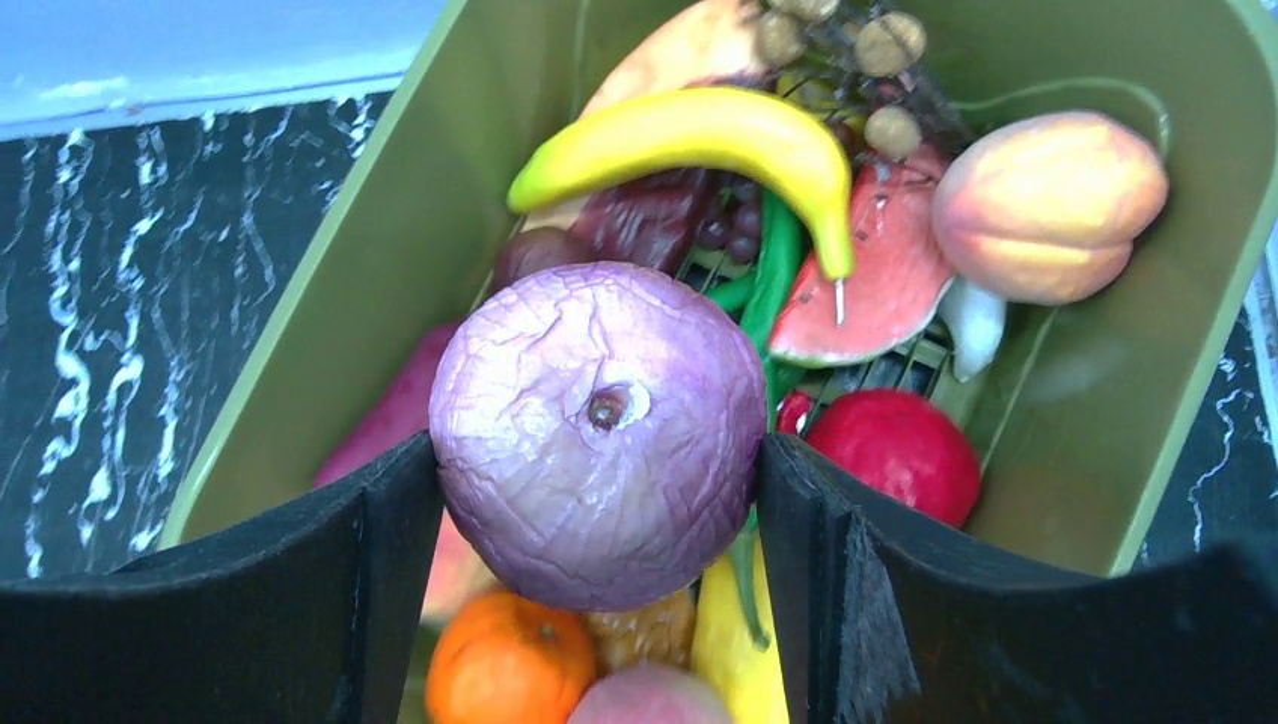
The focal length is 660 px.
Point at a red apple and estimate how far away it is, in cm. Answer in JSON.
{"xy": [895, 451], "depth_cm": 26.1}
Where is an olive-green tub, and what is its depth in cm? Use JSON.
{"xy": [303, 347], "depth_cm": 23.9}
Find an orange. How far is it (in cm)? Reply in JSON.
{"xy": [507, 664], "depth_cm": 25.8}
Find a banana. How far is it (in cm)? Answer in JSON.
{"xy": [692, 134], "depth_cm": 27.4}
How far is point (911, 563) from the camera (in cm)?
7.1
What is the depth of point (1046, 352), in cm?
28.0
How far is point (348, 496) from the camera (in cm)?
10.0
